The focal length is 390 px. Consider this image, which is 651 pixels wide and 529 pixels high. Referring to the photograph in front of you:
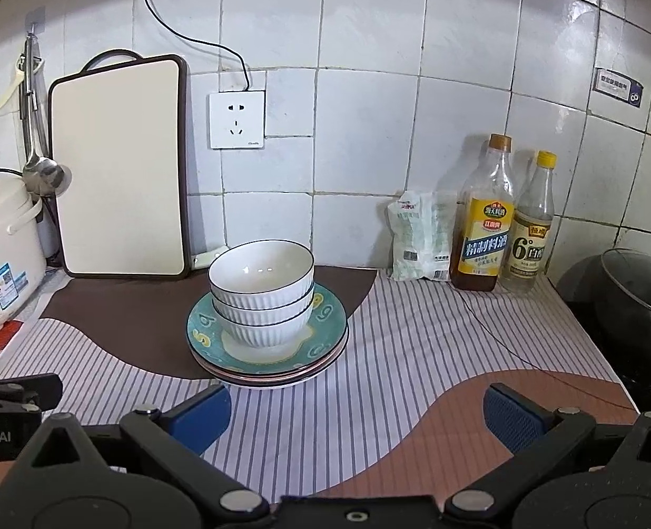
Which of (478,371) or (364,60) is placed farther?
(364,60)

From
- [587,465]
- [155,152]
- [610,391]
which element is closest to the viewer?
[587,465]

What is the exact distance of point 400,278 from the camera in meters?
0.63

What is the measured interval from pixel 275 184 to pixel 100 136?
12.17 inches

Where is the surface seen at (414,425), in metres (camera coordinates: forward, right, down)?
(0.380, 0.093, 0.170)

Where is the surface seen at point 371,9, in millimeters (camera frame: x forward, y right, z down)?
(474, 58, -371)

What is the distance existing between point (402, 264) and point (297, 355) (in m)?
0.26

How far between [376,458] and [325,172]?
1.393 feet

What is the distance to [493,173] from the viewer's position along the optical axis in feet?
1.80

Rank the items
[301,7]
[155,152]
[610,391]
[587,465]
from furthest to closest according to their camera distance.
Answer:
[155,152], [301,7], [610,391], [587,465]

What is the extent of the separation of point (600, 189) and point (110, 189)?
2.809 ft

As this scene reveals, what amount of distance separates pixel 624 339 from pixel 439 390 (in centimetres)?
33.1

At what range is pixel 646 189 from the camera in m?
0.57

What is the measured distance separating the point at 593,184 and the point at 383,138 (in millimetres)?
398

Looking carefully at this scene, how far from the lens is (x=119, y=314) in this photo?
53.2cm

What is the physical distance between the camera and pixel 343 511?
0.05 metres

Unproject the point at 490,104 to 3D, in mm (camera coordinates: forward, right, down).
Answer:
(533, 250, -255)

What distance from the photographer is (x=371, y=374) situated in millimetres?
447

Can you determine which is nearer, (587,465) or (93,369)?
(587,465)

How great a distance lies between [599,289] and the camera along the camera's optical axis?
52.1 cm

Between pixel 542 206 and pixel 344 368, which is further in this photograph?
pixel 542 206

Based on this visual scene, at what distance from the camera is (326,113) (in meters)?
0.56

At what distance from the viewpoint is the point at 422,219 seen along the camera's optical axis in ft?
1.99
